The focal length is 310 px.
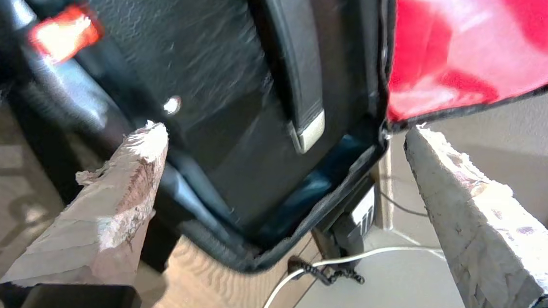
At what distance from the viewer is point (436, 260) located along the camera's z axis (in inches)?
27.72

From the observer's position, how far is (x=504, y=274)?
0.07 meters

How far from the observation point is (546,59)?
27.4cm

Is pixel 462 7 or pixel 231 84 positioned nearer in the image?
pixel 231 84

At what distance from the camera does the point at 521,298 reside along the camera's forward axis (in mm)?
68

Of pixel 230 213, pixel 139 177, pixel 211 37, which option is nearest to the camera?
pixel 139 177

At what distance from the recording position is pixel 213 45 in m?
0.16

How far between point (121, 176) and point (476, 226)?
0.10m

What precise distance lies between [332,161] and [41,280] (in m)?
0.25

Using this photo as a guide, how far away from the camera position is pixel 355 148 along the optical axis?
30.5 centimetres

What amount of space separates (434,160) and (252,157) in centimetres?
13.3

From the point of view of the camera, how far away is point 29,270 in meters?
0.06

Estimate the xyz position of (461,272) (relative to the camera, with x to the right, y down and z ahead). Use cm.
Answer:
(5.2, 3.3, 8.8)

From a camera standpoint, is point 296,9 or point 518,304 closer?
point 518,304

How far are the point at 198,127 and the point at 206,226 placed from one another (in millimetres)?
60

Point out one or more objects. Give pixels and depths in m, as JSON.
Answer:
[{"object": "case", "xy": [212, 76], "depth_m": 0.167}]

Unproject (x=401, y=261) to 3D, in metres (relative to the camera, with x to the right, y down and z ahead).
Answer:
(0.294, 0.249, 0.731)

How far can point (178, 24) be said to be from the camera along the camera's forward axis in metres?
0.14
